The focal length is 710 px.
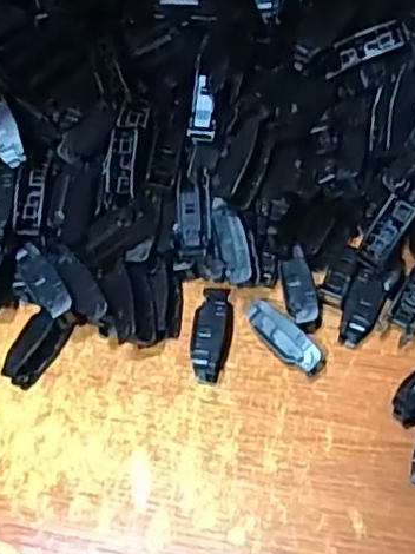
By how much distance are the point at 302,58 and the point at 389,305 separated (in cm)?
14.4

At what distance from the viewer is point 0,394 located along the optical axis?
379 mm

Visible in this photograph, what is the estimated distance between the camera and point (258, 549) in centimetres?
33.8

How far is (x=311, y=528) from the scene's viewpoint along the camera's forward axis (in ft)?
1.118

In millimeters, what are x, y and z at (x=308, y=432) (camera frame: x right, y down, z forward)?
(51, 78, 362)

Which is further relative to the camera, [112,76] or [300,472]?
[112,76]

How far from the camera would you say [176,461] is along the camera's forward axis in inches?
14.12

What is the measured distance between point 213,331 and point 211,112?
118 mm

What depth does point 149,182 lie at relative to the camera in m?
0.385

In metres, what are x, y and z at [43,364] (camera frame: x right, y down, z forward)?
(-0.088, 0.047, 0.383)

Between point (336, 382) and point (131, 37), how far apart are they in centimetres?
22.8

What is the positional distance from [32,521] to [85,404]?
0.198ft

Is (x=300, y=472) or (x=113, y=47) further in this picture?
(x=113, y=47)

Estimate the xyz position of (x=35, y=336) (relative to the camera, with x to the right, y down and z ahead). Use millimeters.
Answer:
(-91, 31, 378)

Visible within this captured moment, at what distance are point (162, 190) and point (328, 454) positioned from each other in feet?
0.531

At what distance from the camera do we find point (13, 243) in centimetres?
38.3

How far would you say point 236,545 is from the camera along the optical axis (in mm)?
339

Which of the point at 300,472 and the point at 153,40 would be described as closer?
the point at 300,472

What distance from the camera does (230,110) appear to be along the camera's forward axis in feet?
1.238

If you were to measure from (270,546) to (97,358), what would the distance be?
13.0 centimetres

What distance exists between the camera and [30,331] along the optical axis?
0.382 m
